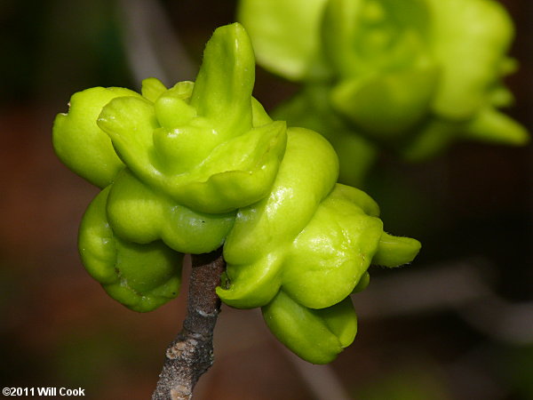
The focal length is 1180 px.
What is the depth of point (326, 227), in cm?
13.7
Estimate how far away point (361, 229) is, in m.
0.137
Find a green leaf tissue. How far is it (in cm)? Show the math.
Pixel: (224, 202)
Edge pixels: (69, 103), (362, 287)
Size in the image = √((362 - 69)² + (287 - 103)²) = 346 px
Physical size ≈ 4.0 cm
Depth = focal length · physical size / size in the image = 1180 · 4.0 / 346 = 13.6 cm
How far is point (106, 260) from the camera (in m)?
0.146
